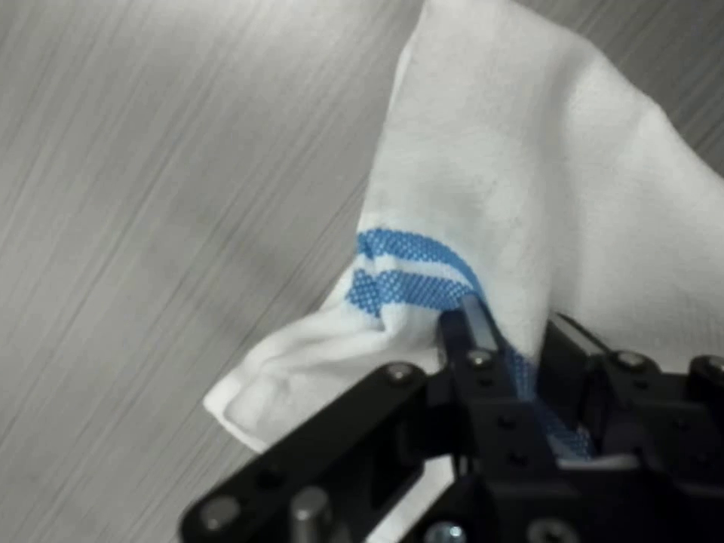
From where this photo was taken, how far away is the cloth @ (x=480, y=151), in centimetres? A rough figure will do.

14cm from the camera.

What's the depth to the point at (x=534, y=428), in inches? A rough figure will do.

The camera is 4in from the point at (x=534, y=428).

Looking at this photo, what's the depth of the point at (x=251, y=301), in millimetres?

I'd say 189mm.

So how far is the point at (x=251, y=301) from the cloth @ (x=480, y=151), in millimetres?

Close to 92mm.

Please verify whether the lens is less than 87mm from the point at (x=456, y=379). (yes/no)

no

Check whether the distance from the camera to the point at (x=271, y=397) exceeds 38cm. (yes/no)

no

